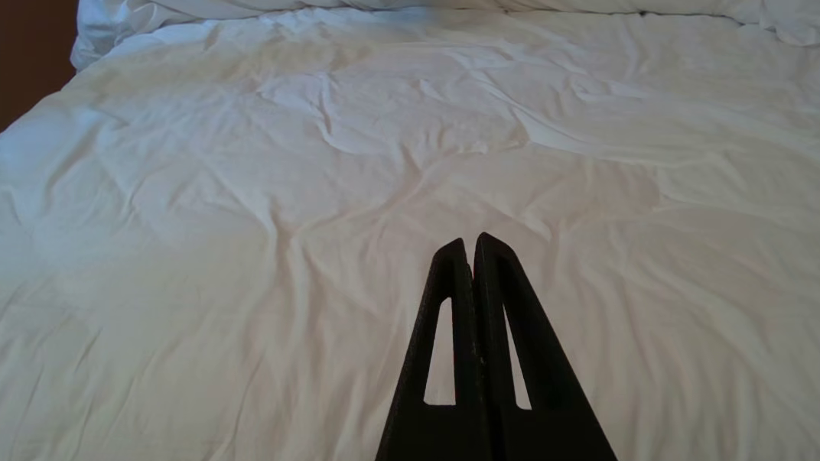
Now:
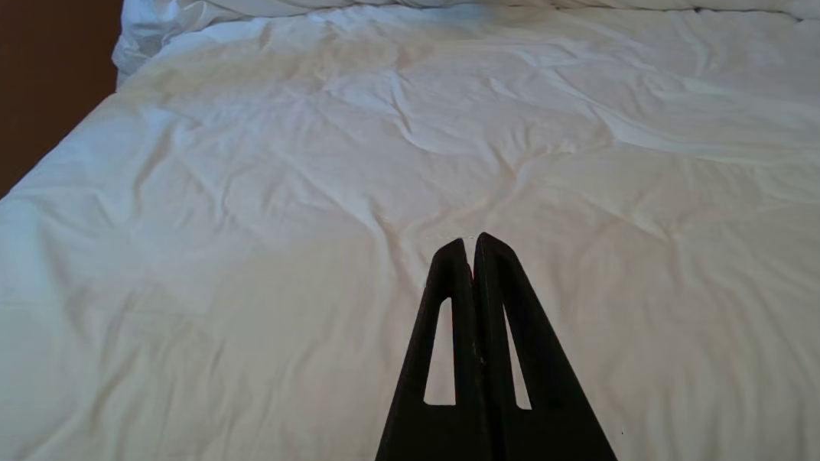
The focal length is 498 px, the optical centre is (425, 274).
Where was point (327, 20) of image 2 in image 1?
[276, 22]
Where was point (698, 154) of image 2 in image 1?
[605, 155]
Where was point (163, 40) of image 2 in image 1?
[116, 41]
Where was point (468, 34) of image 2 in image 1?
[410, 37]
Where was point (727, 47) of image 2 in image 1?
[662, 51]
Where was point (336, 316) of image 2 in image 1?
[210, 310]
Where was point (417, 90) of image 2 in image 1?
[345, 92]
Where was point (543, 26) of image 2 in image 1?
[486, 29]
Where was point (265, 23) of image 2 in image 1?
[215, 25]
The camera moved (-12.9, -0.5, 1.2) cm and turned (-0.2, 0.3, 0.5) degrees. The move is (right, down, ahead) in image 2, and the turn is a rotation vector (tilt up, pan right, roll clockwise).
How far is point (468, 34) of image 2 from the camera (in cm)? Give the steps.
Same point in image 1: (410, 37)
Lens distortion: small
Corrected for the turn = (410, 37) rotated by (0.2, -0.3, -0.5) degrees = (405, 35)
Parallax in x = 405 - 468 = -63 px
Pixels from centre = 405 - 425 = -20 px
Depth = (focal length * move right - pixels from centre * move ahead) / parallax = (498 * (-12.9) - (-20) * 1.2) / (-63) = (-6424.2 - (-24)) / (-63) = -6400.2 / (-63) = 101.6 cm
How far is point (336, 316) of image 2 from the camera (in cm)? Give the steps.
Same point in image 1: (210, 310)
Lens distortion: small
Corrected for the turn = (210, 310) rotated by (0.2, -0.3, -0.5) degrees = (207, 310)
Parallax in x = 207 - 336 = -129 px
Pixels from centre = 207 - 425 = -218 px
Depth = (focal length * move right - pixels from centre * move ahead) / parallax = (498 * (-12.9) - (-218) * 1.2) / (-129) = (-6424.2 - (-261.6)) / (-129) = -6162.6 / (-129) = 47.8 cm
